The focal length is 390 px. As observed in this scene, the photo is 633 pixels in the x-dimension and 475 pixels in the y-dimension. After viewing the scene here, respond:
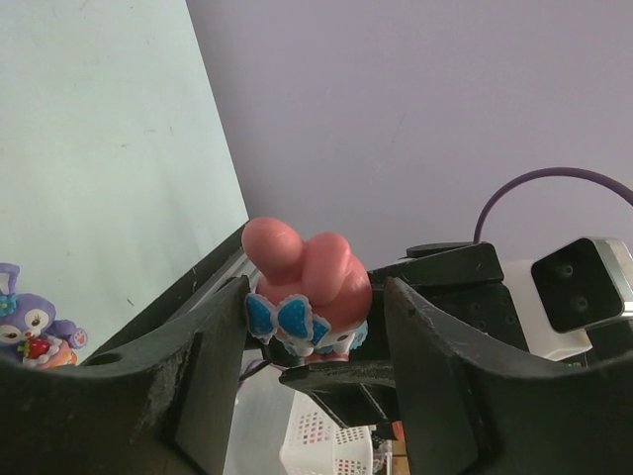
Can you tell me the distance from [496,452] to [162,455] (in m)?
0.06

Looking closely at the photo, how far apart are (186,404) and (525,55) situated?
0.72 meters

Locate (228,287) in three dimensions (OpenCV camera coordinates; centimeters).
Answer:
(-3.1, 1.6, 13.0)

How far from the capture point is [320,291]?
4.86 inches

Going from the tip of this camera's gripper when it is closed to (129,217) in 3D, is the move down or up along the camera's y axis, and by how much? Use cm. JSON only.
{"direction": "up", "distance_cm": 4.2}

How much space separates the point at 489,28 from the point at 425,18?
0.10 m

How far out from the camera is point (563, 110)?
0.63m

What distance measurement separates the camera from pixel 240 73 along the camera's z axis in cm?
69.6

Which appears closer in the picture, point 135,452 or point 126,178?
point 135,452

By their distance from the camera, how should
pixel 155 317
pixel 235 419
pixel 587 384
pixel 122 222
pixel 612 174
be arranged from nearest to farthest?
pixel 587 384 < pixel 122 222 < pixel 155 317 < pixel 235 419 < pixel 612 174

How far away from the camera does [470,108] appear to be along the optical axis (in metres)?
0.66

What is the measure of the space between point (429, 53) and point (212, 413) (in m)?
0.68

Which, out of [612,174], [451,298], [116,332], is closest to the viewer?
[451,298]

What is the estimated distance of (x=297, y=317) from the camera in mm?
124

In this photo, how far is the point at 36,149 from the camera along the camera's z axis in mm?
307

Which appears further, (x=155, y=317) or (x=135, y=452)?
(x=155, y=317)

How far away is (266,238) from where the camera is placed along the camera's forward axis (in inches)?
4.59

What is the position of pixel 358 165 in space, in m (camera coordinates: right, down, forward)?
(0.072, -0.139, 0.721)

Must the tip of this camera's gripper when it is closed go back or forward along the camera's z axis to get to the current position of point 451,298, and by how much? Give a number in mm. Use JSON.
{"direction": "forward", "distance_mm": 61}

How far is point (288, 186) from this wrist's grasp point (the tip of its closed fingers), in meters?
0.62

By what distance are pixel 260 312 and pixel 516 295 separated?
154 mm

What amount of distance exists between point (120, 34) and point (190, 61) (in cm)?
16.2

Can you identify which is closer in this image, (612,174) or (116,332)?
(116,332)

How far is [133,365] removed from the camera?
2.68 inches

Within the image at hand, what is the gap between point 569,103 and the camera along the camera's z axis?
24.66 inches

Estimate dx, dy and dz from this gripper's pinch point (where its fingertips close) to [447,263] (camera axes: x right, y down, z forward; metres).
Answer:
(0.070, -0.005, 0.055)

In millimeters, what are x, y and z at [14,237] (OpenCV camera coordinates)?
(-223, -3, 279)
